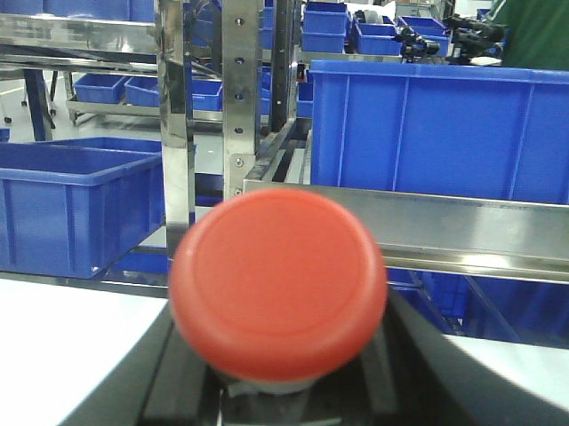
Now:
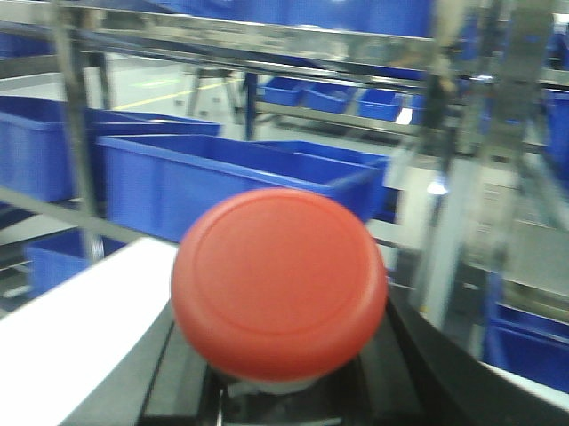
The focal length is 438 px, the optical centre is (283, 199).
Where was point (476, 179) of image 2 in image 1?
[228, 151]
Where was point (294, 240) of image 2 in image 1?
moved
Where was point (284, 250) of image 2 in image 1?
moved
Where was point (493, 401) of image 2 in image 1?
on the gripper
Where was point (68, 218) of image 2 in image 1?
out of view
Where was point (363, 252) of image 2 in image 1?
moved
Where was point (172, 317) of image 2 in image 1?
on the gripper
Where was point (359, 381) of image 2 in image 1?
on the gripper
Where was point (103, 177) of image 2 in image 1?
out of view
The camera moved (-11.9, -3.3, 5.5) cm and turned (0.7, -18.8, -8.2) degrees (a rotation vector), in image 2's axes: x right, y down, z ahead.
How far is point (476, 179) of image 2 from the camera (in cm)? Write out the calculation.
In image 1: (228, 151)
Lens distortion: small
Without the rotation = (228, 151) rotated by (-0.7, 18.8, 8.2) degrees = (380, 159)
Shift in x = 380 − 476 = -96 px
Pixels from centre = 380 − 283 = 97 px
Depth = (focal length × move right − pixels from centre × move ahead) / shift = (438 × (-11.9) − 97 × 5.5) / (-96) = (-5212.2 − 533.5) / (-96) = -5745.7 / (-96) = 59.9 cm
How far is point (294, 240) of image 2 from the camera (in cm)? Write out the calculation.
In image 1: it moved, so can't triangulate
Depth ≈ 8.2 cm
